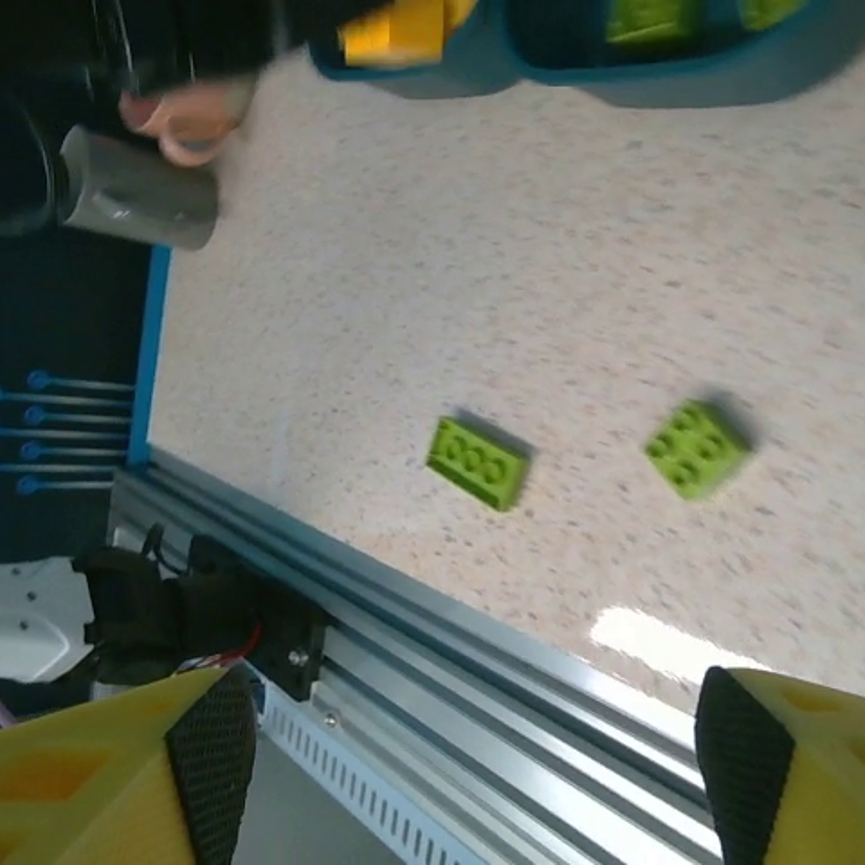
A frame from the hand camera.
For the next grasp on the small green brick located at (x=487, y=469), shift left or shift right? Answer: Pretty sure it's right.
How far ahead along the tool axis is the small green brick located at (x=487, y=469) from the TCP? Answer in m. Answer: Approx. 0.27 m.
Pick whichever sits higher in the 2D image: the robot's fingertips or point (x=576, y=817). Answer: In the 2D image, the robot's fingertips appear higher than point (x=576, y=817).
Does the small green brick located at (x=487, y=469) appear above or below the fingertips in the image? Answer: The small green brick located at (x=487, y=469) appears above the fingertips in the image.
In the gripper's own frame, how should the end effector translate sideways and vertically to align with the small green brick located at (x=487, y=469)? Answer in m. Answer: It's 0.01 m to the right and 0.11 m down.
